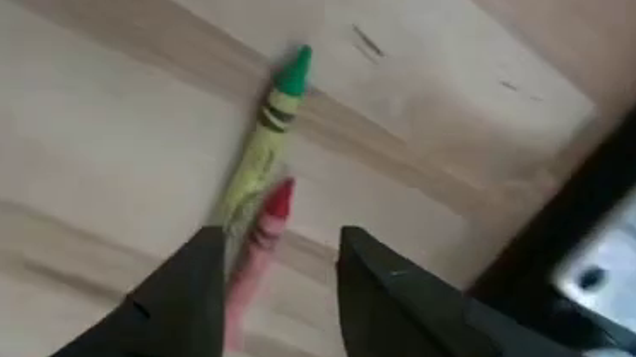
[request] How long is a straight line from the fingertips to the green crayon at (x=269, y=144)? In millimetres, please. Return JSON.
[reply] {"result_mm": 55}
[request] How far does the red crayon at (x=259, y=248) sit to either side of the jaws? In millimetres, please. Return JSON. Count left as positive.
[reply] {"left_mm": 4}
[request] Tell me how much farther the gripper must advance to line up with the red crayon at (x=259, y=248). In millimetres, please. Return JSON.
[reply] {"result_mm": 61}
